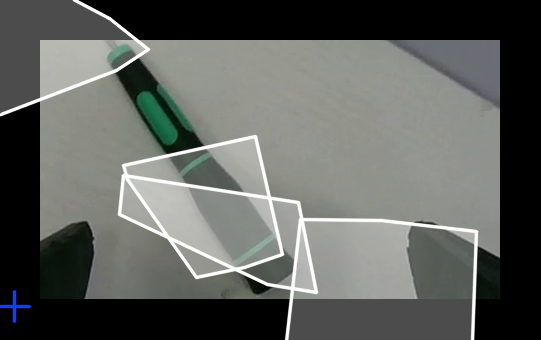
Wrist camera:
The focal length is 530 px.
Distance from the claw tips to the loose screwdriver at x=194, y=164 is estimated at 3.9 cm.
